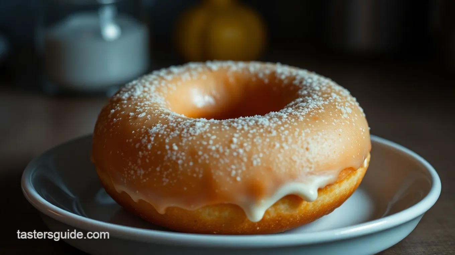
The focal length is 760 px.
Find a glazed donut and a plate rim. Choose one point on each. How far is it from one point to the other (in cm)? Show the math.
Glazed donut: at (230, 147), depth ≈ 26.5 cm
Plate rim: at (231, 239), depth ≈ 24.4 cm
Gap in the image plane ≈ 2.9 cm
Depth gap = 26.5 − 24.4 = 2.1 cm
Distance = √(gap in the image plane² + depth gap²) = √(2.9² + 2.1²) = 3.6 cm
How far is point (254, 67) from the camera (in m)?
0.348
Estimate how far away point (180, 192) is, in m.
0.263
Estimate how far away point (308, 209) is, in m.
0.274
